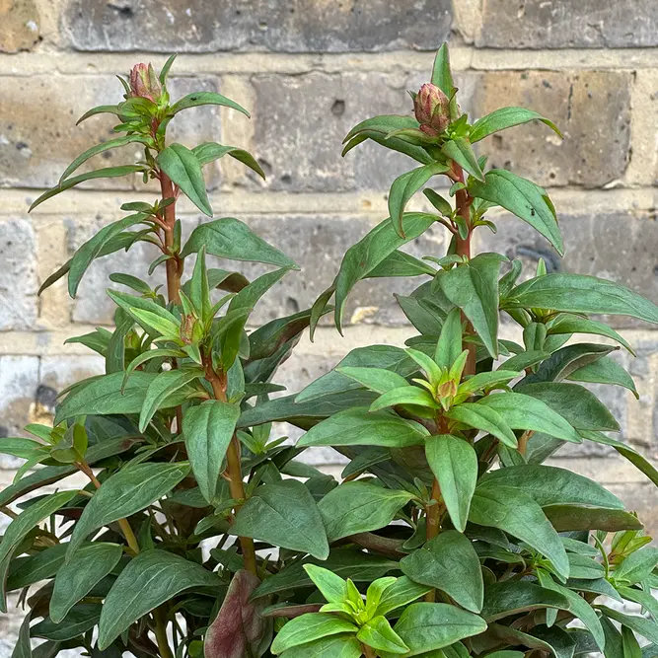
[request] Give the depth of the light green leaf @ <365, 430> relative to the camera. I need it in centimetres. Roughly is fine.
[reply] 48 centimetres
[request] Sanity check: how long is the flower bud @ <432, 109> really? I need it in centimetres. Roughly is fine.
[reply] 2 centimetres
